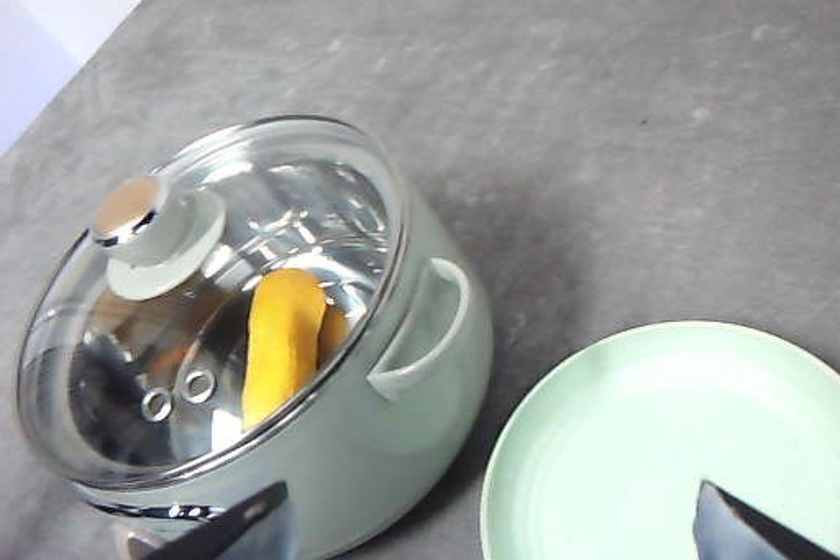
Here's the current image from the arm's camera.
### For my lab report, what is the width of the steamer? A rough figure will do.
22 cm

